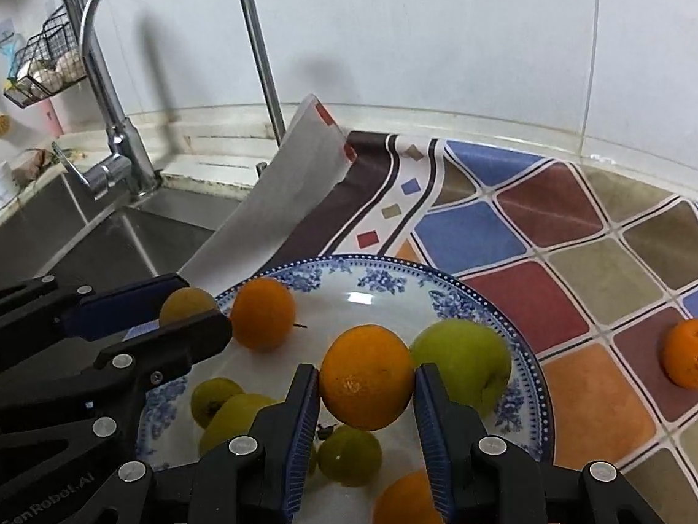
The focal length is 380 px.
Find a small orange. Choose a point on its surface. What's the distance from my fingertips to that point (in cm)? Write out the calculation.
Where the fingertips would meet: at (369, 376), depth ≈ 12.9 cm
Small orange: at (263, 311), depth ≈ 19.6 cm
Forward = object depth - fingertip depth = 19.6 - 12.9 = 6.7 cm
Right of the fingertips ≈ -5.6 cm
Down from the fingertips ≈ -1.6 cm
Total distance = √(forward² + right² + down²) = √(6.7² + (-5.6)² + (-1.6)²) = 8.9 cm
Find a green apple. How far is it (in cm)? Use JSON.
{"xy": [471, 358], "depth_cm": 14.6}
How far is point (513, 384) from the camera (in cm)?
17.1
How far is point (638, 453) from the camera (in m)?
0.14
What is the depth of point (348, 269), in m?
0.24
